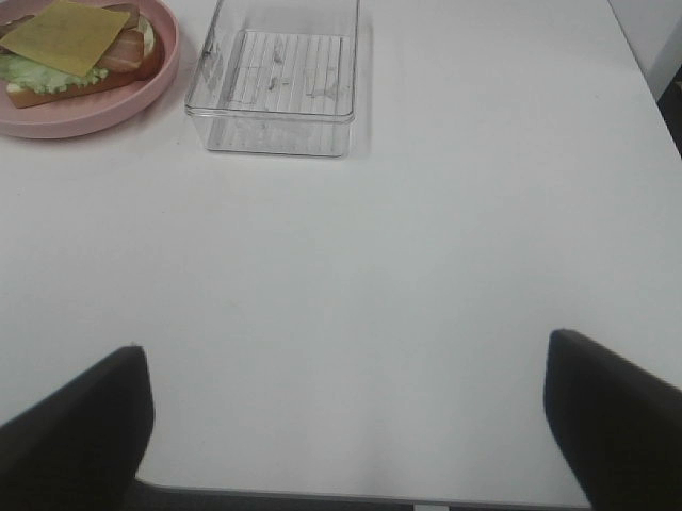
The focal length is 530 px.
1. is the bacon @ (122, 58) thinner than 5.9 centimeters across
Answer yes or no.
Yes
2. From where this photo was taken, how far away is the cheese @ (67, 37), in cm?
48.1
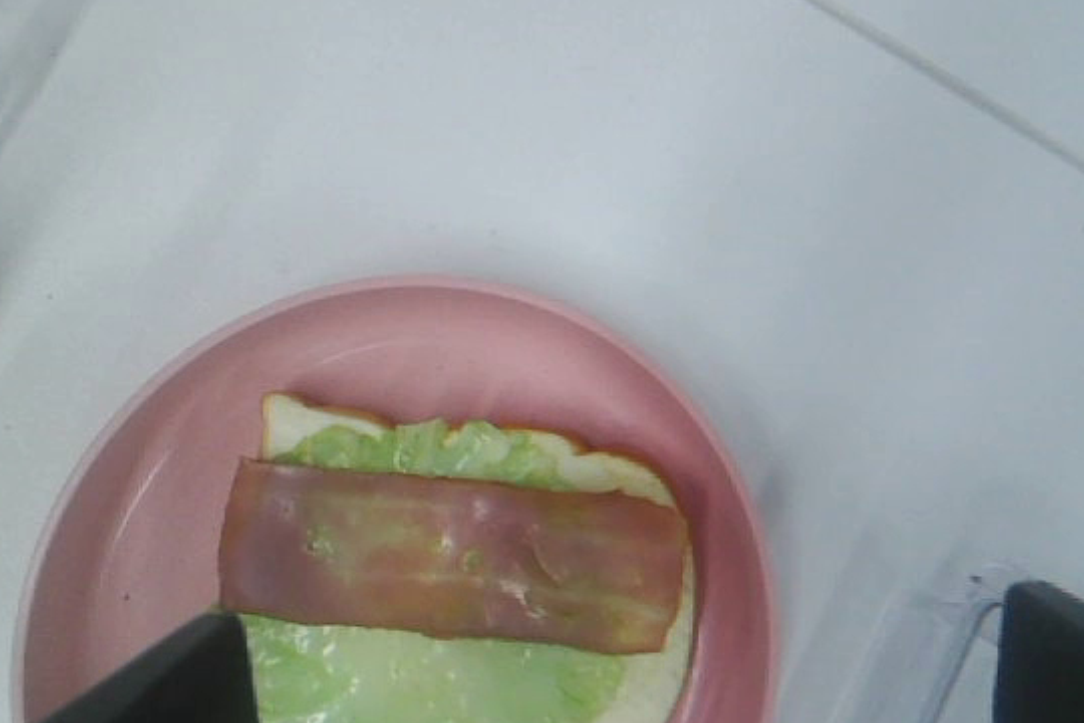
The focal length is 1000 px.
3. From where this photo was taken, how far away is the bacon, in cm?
27.8
